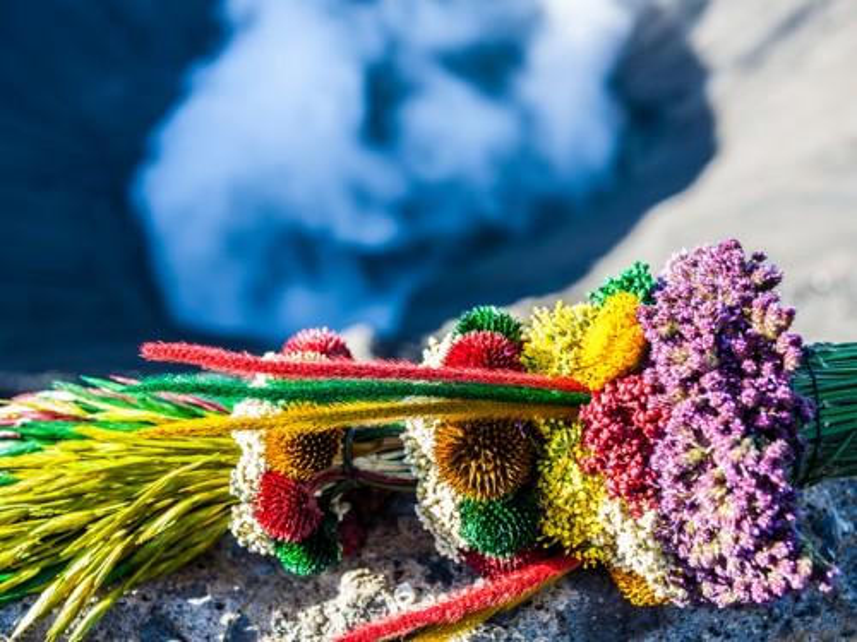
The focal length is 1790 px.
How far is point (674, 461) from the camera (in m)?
0.680
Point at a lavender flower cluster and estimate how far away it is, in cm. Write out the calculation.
Pixel: (729, 425)
Edge pixels: (712, 247), (743, 600)
Size in pixels = √((743 − 712)² + (600 − 247)²) = 354 px
True size ≈ 13.5 cm
Depth = focal length × true size ÷ size in pixels = 1790 × 13.5 ÷ 354 = 68.3 cm
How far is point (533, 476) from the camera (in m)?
0.723
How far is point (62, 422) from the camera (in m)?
0.786
